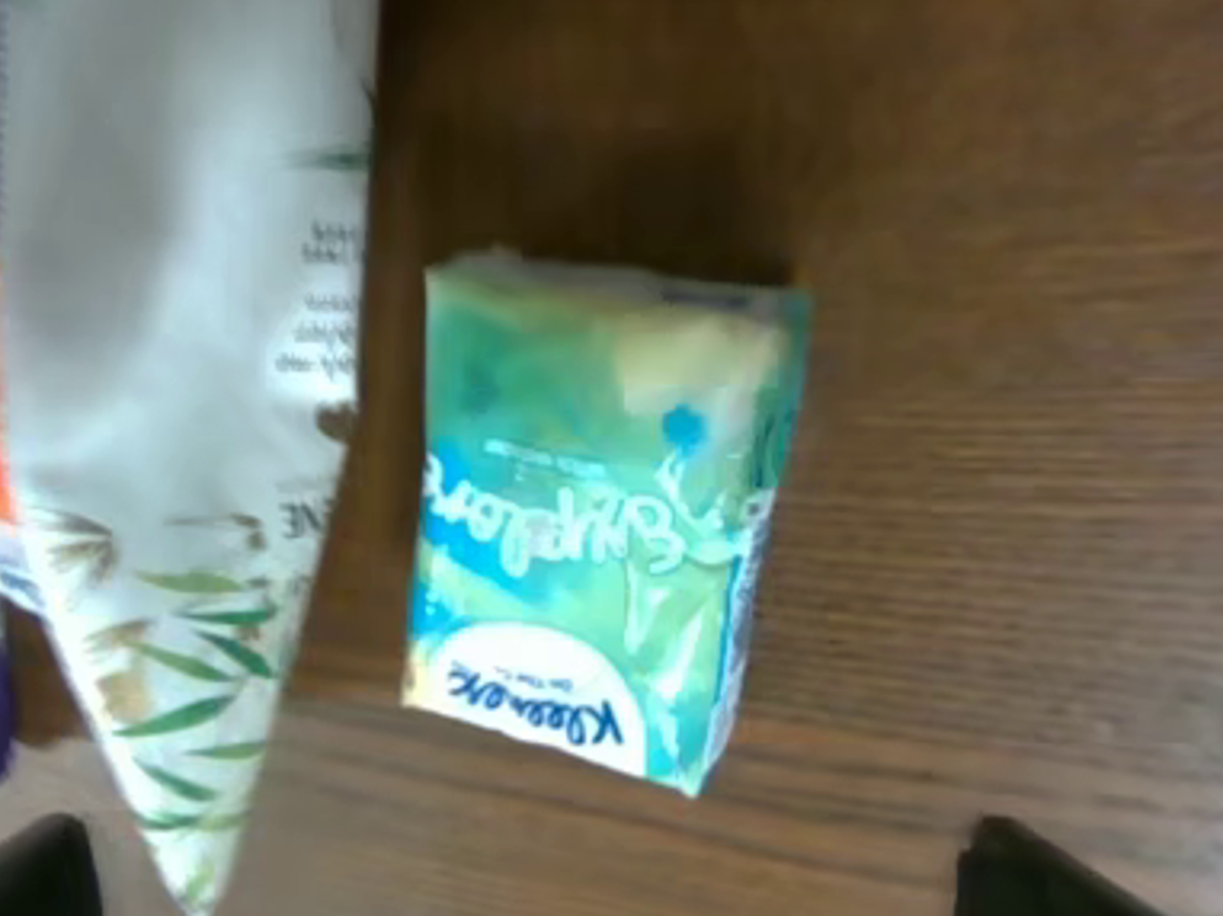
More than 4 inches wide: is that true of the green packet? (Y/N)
N.
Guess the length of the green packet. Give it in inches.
3.0 inches.
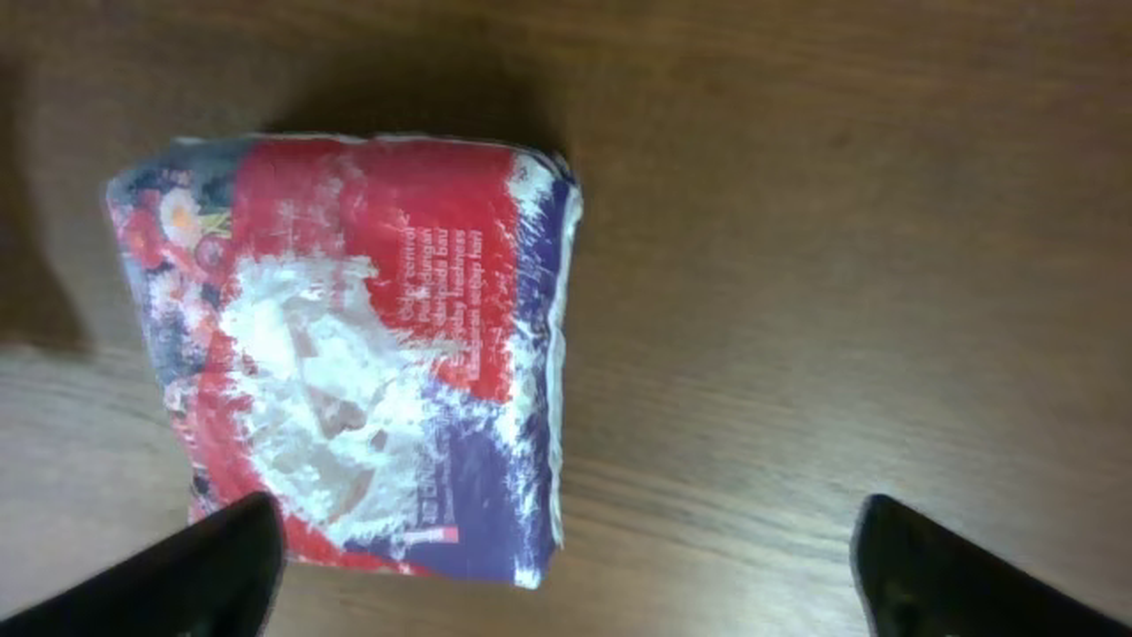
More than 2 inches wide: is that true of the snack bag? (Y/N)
Y.
